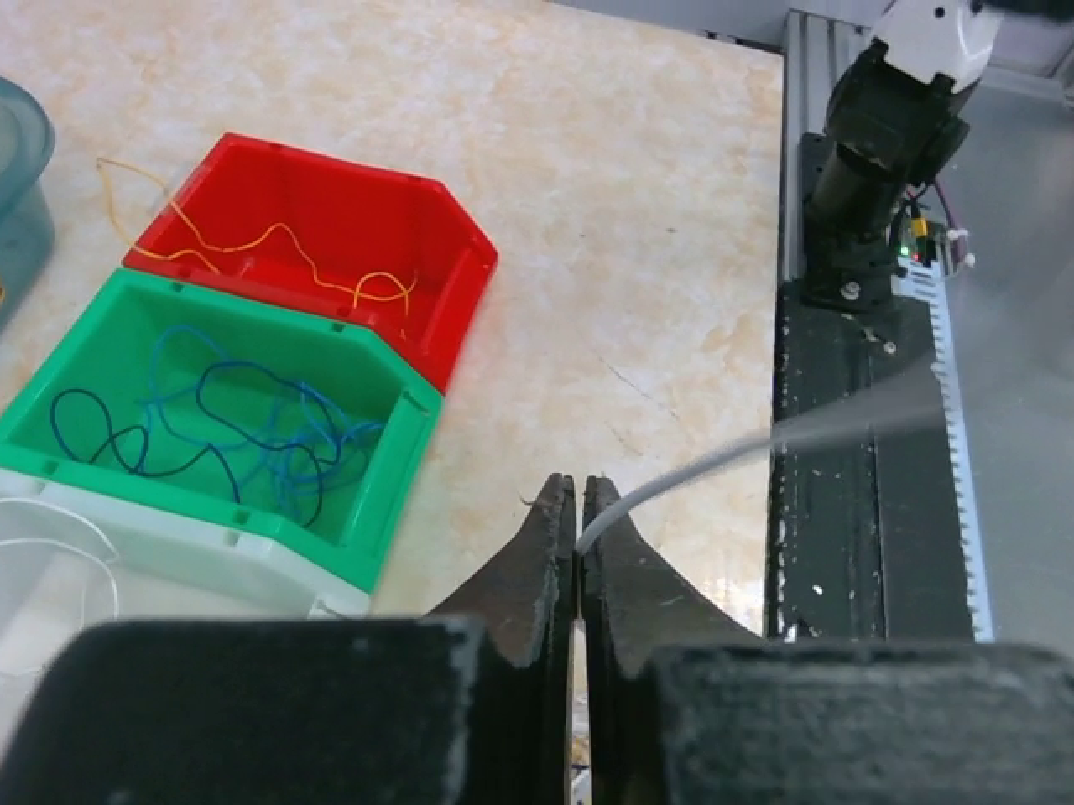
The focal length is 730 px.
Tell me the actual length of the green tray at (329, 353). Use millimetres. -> approximately 183 mm
